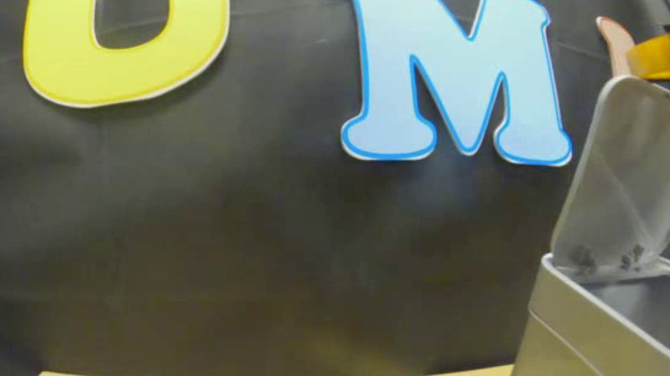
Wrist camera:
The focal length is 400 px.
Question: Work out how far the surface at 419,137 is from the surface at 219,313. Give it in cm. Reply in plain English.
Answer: The Euclidean distance from the surface at 419,137 to the surface at 219,313 measures 37.2 centimeters.

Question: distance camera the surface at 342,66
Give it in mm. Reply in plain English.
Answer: In this image, the depth of the surface at 342,66 is roughly 478 millimeters.

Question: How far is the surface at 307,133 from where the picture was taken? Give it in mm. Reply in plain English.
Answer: The surface at 307,133 appears at a camera distance of 476 millimeters.

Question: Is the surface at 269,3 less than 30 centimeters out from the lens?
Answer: No.

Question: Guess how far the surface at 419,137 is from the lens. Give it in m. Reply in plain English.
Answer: From the lens, the surface at 419,137 is about 0.488 meters away.

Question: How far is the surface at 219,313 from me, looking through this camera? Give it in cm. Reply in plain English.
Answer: In this image, the depth of the surface at 219,313 is roughly 48.5 centimeters.

